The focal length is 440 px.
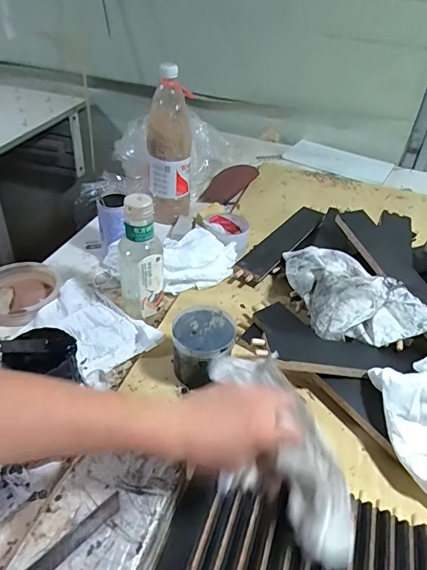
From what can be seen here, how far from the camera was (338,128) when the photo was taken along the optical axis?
1.31 metres

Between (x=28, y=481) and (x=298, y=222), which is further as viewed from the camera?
(x=298, y=222)

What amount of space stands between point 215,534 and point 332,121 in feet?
3.99

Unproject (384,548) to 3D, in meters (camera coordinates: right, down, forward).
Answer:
(0.158, 0.243, 0.403)

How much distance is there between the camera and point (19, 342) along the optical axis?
54.5 centimetres

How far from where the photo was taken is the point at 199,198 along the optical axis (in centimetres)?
104.7

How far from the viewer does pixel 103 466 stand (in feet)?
1.40

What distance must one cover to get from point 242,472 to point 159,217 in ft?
2.02

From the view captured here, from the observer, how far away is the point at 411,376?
0.53m

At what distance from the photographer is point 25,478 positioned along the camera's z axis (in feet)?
1.59

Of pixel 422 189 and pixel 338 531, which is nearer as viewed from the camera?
pixel 338 531

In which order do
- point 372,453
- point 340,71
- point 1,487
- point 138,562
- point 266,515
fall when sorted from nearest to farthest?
point 138,562 < point 266,515 < point 1,487 < point 372,453 < point 340,71

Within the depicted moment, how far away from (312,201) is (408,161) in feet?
1.48

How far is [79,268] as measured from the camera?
792mm

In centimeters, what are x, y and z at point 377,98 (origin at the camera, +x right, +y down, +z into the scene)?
(47.4, -53.9, 126.2)

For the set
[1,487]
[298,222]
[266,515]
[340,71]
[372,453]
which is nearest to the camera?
[266,515]

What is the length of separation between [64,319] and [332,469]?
434 millimetres

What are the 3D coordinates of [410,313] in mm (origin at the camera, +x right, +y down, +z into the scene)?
(288, 42, 636)

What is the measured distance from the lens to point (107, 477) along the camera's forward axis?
0.42 meters

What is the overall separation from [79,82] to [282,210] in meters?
0.84

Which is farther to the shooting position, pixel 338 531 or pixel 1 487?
pixel 1 487

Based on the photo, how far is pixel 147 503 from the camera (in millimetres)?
402

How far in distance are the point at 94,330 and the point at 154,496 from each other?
0.32 m
